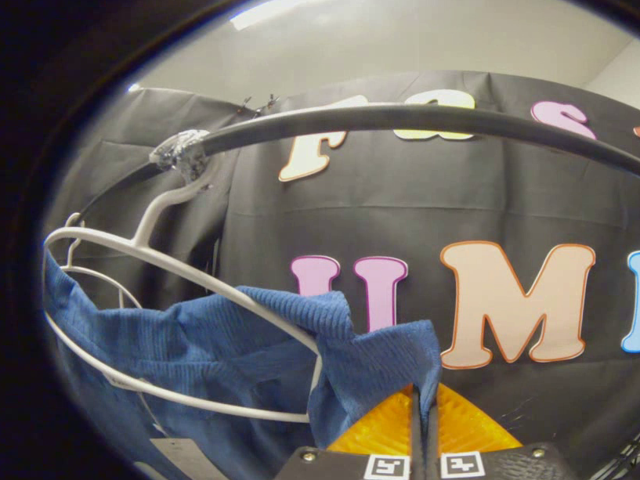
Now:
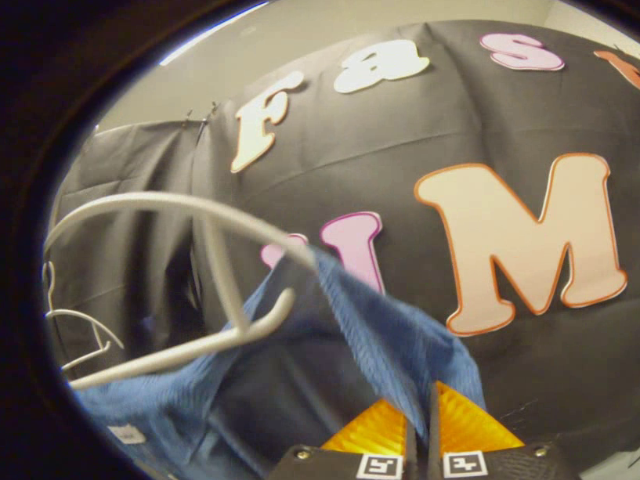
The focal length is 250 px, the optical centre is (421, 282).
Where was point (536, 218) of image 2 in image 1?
[525, 293]
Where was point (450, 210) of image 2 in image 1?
[463, 275]
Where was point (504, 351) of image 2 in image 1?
[477, 384]
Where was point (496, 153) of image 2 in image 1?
[510, 232]
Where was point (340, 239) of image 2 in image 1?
[370, 274]
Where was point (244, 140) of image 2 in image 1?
[297, 152]
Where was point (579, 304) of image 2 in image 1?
[542, 360]
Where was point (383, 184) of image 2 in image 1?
[416, 238]
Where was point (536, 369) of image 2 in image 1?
[497, 403]
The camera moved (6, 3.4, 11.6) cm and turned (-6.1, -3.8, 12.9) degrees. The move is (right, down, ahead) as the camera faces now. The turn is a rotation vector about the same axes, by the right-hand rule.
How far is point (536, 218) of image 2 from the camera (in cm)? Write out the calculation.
In image 1: (525, 293)
Lens distortion: too large to triangulate
Depth ≈ 35.7 cm
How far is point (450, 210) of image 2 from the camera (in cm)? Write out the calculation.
In image 1: (463, 275)
Lens distortion: too large to triangulate
Depth ≈ 37.2 cm
